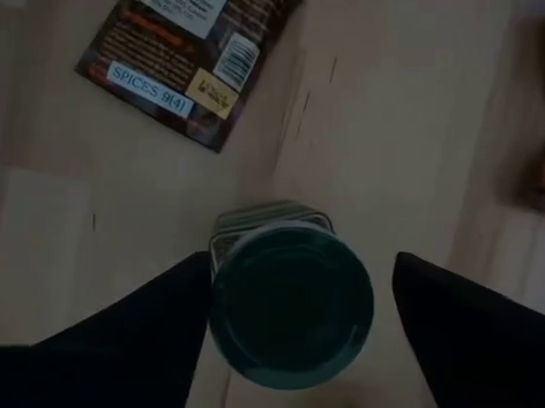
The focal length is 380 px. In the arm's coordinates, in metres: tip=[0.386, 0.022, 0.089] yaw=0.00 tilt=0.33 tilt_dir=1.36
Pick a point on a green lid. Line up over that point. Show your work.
Green lid: at (293, 308)
Where the gripper would land: (308, 267)
Gap right in the picture ≈ -0.006 m
Gap up in the picture ≈ -0.010 m
Picture right, in the arm's axes = (cos(yaw), sin(yaw)) = (cos(0.00), sin(0.00)) = (1.000, 0.000)
Picture up, in the arm's axes = (-sin(yaw), cos(yaw)) = (0.000, 1.000)
Move = gap right × picture right + gap up × picture up = -0.006 × (1.000, 0.000) + (-0.010) × (0.000, 1.000) = (-0.006, -0.010) m
Target = tip + move = (0.386, 0.022) + (-0.006, -0.010) = (0.380, 0.012) m
Length of the move = √((-0.006)² + (-0.010)²) = 0.012 m
Already lined up (within 0.02 m)? 0.012 < 0.02, so yes
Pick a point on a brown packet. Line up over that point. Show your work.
Brown packet: at (178, 51)
Where the gripper would land: (308, 267)
Gap right in the picture ≈ -0.051 m
Gap up in the picture ≈ 0.090 m
Picture right, in the arm's axes = (cos(yaw), sin(yaw)) = (cos(0.00), sin(0.00)) = (1.000, 0.000)
Picture up, in the arm's axes = (-sin(yaw), cos(yaw)) = (0.000, 1.000)
Move = gap right × picture right + gap up × picture up = -0.051 × (1.000, 0.000) + 0.090 × (0.000, 1.000) = (-0.051, 0.090) m
Target = tip + move = (0.386, 0.022) + (-0.051, 0.090) = (0.335, 0.112) m
Length of the move = √((-0.051)² + 0.090²) = 0.103 m
Already lined up (within 0.02 m)? 0.103 ≥ 0.02, so no
